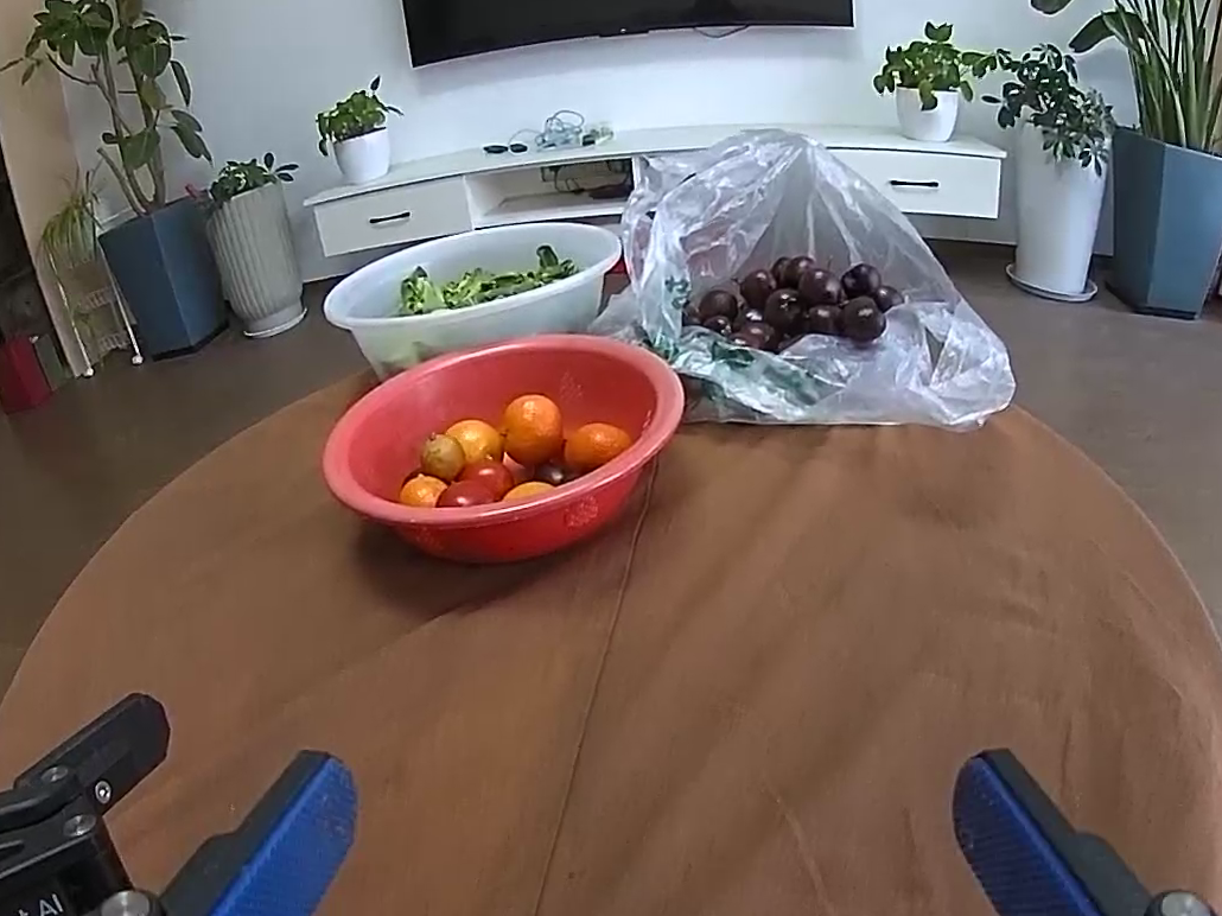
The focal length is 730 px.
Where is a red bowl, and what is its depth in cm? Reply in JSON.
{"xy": [600, 380], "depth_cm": 43.6}
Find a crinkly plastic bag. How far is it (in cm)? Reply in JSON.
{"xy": [745, 203], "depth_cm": 45.8}
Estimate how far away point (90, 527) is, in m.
1.365
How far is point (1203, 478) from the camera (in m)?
1.154
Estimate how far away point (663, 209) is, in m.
0.453
